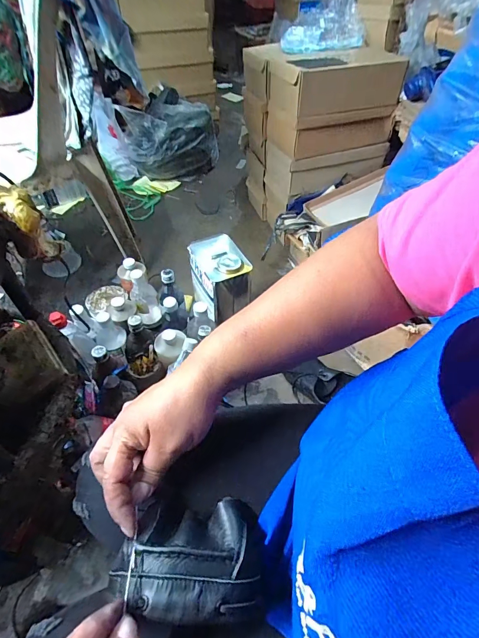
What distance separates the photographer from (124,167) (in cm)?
145.9

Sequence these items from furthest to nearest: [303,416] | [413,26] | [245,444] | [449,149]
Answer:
[413,26] → [449,149] → [303,416] → [245,444]

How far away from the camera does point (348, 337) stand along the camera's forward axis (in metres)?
0.304

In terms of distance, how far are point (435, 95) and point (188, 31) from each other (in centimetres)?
121.2

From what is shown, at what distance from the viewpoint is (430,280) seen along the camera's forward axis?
9.66 inches

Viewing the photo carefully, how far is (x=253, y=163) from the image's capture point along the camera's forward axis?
123.6 centimetres

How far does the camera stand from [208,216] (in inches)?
52.38

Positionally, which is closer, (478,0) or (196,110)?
(478,0)

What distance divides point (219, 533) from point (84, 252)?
108.9 centimetres

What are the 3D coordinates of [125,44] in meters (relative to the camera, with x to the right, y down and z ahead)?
(-0.223, -0.537, 0.690)

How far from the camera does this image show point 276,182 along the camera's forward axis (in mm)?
1084

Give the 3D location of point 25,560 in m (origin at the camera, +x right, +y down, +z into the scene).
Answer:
(-0.364, 0.411, 0.600)

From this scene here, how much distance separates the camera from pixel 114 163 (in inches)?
57.06

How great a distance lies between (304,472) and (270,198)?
104.2 centimetres

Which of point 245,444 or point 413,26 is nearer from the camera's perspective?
point 245,444

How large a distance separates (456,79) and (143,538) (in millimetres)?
824

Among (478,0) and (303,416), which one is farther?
(478,0)

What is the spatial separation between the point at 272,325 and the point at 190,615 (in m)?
0.206

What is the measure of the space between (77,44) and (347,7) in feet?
2.683

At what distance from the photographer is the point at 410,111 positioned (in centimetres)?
93.1

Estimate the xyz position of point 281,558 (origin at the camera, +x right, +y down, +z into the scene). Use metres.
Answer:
(0.034, 0.193, 0.285)

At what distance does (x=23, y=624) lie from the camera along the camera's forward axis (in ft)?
1.915

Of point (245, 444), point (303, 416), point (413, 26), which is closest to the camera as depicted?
point (245, 444)
